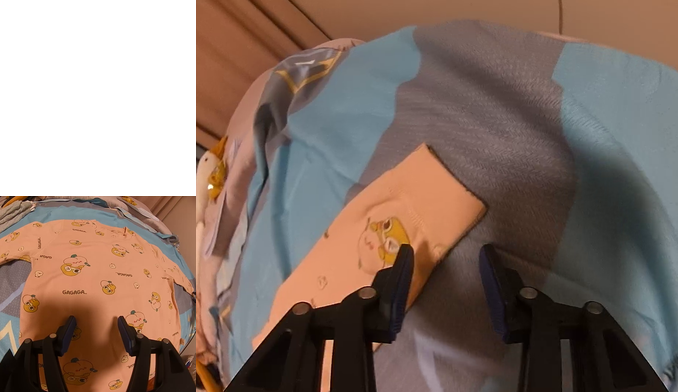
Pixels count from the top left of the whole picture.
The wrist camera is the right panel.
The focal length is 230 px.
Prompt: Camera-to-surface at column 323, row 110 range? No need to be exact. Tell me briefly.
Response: Approximately 0.27 m.

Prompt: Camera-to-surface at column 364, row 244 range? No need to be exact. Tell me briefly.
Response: Approximately 0.16 m.

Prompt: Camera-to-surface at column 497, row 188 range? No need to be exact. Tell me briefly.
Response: Approximately 0.12 m.

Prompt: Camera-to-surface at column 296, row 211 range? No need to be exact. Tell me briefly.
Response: Approximately 0.22 m.

